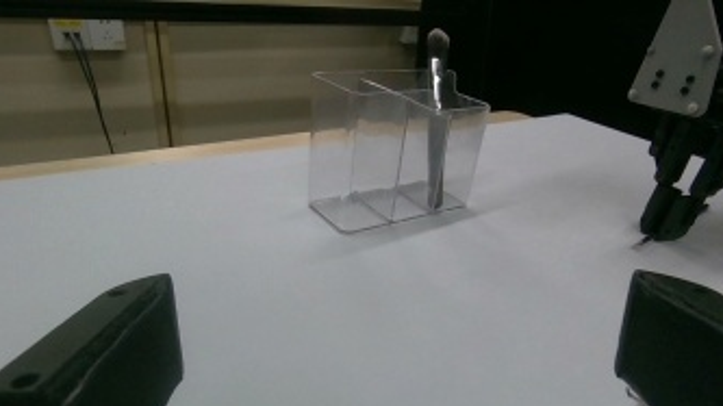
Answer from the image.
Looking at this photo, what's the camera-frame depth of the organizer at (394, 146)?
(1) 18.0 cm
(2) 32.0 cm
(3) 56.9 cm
2
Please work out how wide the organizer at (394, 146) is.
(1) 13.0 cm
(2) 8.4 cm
1
